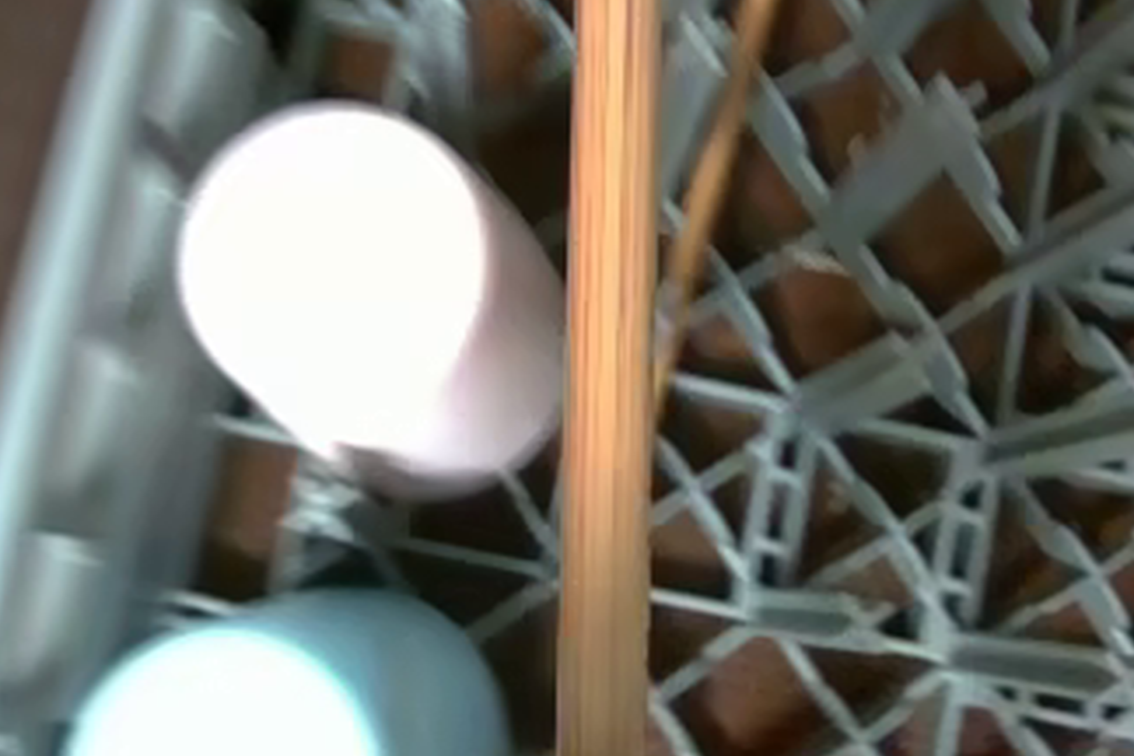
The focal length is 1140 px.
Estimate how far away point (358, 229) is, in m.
0.204
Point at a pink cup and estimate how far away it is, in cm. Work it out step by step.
Pixel: (372, 288)
Opposite edges: (271, 415), (485, 185)
Size in pixels = √((485 - 271)² + (415 - 185)²) = 314 px
True size ≈ 5.8 cm
Depth = focal length · true size / size in pixels = 1140 · 5.8 / 314 = 21.1 cm
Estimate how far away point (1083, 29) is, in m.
0.310
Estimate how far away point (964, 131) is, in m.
0.230
